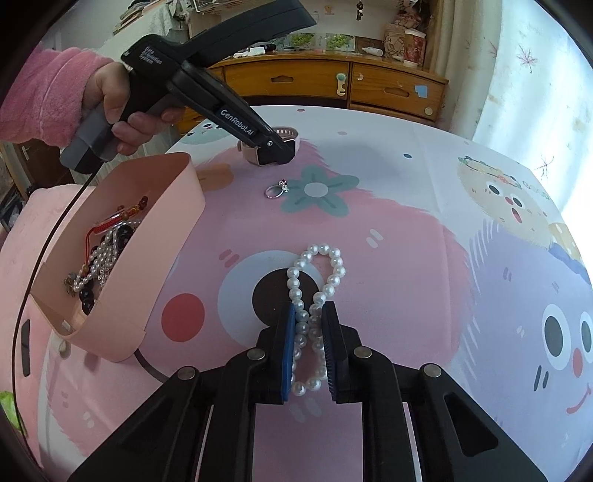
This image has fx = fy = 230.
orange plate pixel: not visible
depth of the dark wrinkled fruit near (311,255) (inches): not in the image
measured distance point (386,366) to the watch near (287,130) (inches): 10
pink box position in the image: (162,237)
